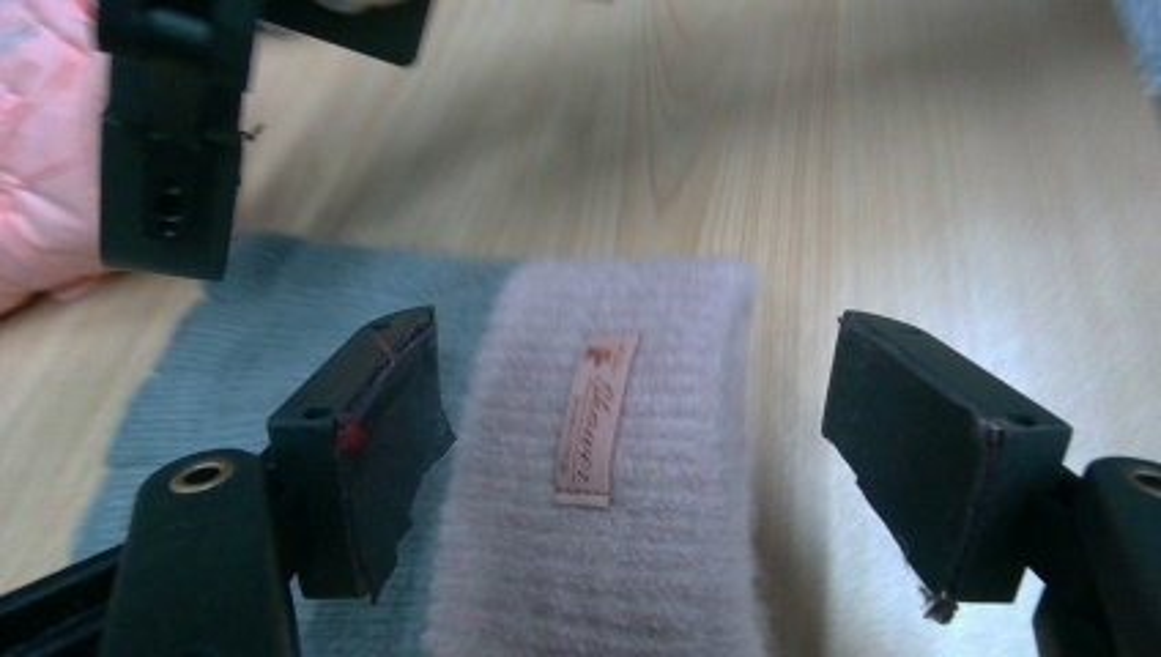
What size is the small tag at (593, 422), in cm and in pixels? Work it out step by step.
Actual size ~ 4.3 cm
Edges: (579, 506), (608, 336)
Size in the image = sqrt((608 - 579)**2 + (506 - 336)**2) = 172 px
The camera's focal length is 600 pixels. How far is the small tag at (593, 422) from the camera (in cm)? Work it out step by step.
Distance from the camera = focal length * actual size / size in the image = 600 * 4.3 / 172 = 15.0 cm
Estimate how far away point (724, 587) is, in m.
0.117
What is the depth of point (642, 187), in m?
0.176
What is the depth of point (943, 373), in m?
0.077
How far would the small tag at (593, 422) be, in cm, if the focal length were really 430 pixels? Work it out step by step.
Distance from the camera = focal length * actual size / size in the image = 430 * 4.3 / 172 = 10.8 cm
